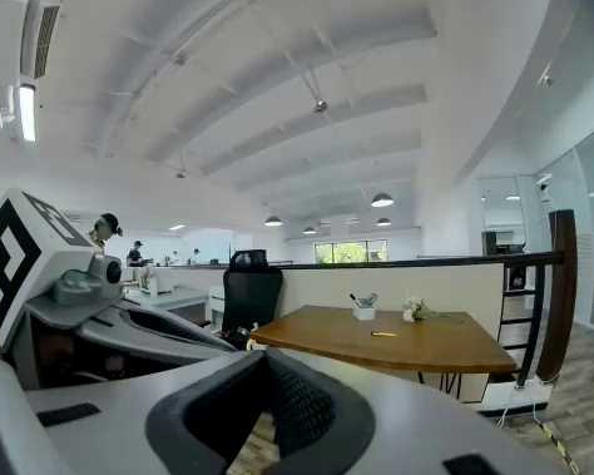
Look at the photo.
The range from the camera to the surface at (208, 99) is 2.52 m.
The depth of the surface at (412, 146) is 4.09 m.
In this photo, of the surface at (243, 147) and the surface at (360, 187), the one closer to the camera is the surface at (243, 147).
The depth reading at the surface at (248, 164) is 4.70 m.
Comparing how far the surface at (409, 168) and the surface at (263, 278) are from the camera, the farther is the surface at (409, 168).
